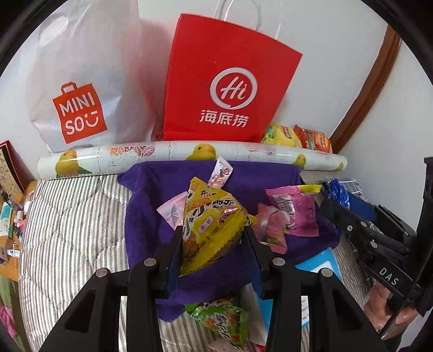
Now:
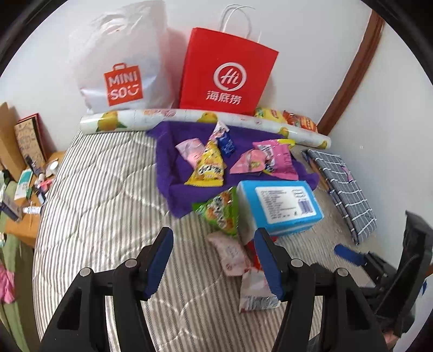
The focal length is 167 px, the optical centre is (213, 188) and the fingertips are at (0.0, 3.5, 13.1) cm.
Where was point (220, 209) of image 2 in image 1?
[223, 324]
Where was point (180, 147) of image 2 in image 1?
[163, 212]
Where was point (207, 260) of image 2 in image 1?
out of view
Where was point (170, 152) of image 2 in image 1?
[147, 220]
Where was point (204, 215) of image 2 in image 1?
[202, 322]
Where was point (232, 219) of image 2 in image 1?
[239, 335]
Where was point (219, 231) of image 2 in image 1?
[223, 338]
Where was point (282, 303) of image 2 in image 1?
out of view
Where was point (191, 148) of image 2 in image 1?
[180, 212]
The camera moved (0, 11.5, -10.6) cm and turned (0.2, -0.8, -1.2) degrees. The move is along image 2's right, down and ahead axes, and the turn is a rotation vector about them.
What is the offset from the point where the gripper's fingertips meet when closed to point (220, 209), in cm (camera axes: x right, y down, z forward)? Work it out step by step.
In image 1: (223, 324)
Lens distortion: too large to triangulate
Estimated depth ≈ 23.6 cm
Right of the camera = (x - centre x) · depth / focal length = (220 - 213) · 23.6 / 167 = 1.0 cm
Down from the camera = (y - centre y) · depth / focal length = (209 - 188) · 23.6 / 167 = 3.0 cm
Offset = (right, down, depth) - fingertips = (1.0, 3.0, 23.6) - (0.0, 3.5, 13.1) = (1.0, -0.5, 10.5) cm
Between the fingers? no
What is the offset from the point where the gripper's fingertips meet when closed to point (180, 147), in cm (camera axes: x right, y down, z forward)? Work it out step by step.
In image 1: (163, 212)
Lens distortion: small
With the camera's turn undone = (163, 212) rotated by (-0.2, 0.8, 1.2) degrees = (165, 211)
Shift in y = 211 - 147 = 64 px
Pixels from centre = 211 - 188 = 23 px
Depth = (focal length · move down - pixels from centre · move ahead) / shift = (167 · 11.5 - 23 · (-10.6)) / 64 = (1920.5 - (-243.8)) / 64 = 2164.3 / 64 = 33.8 cm
Right of the camera ≈ -7.0 cm
Down from the camera ≈ -8.5 cm
Offset = (right, down, depth) - fingertips = (-7.0, -8.5, 33.8) - (0.0, 3.5, 13.1) = (-7.0, -12.0, 20.7) cm
Between the fingers? no
